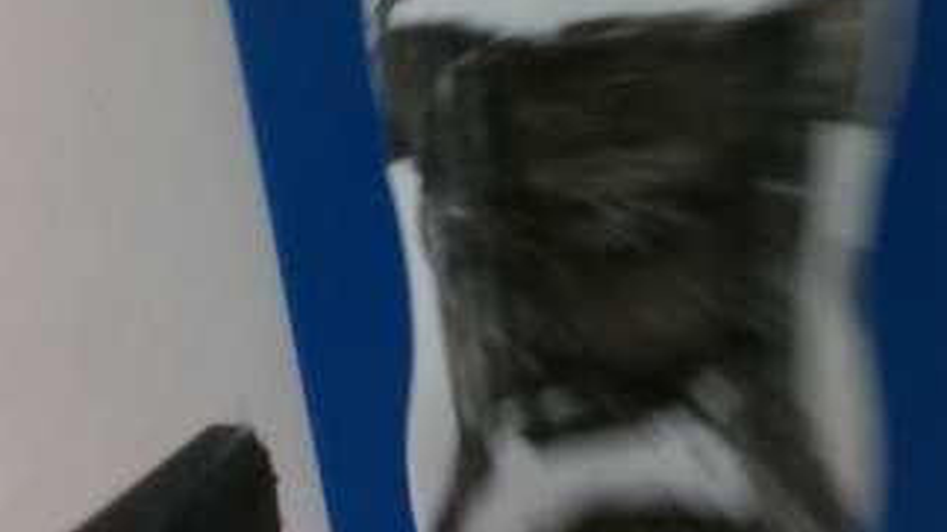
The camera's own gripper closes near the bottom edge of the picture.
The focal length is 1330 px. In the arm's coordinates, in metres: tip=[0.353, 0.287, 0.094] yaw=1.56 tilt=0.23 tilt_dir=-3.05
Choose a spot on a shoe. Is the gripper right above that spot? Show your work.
Shoe: at (636, 171)
Where the gripper would land: (677, 483)
Gap right in the picture: about -0.004 m
Gap up in the picture: about 0.030 m
Picture right, in the arm's axes = (cos(yaw), sin(yaw)) = (cos(1.56), sin(1.56)) = (0.011, 1.000)
Picture up, in the arm's axes = (-sin(yaw), cos(yaw)) = (-1.000, 0.011)
Move = gap right * picture right + gap up * picture up = -0.004 * (0.011, 1.000) + 0.030 * (-1.000, 0.011) = (-0.030, -0.004) m
Goal = tip + move = (0.353, 0.287) + (-0.030, -0.004) = (0.323, 0.283) m
Distance to move = sqrt((-0.030)^2 + (-0.004)^2) = 0.030 m
Lined up (within 0.02 m)? 0.030 >= 0.02, so no
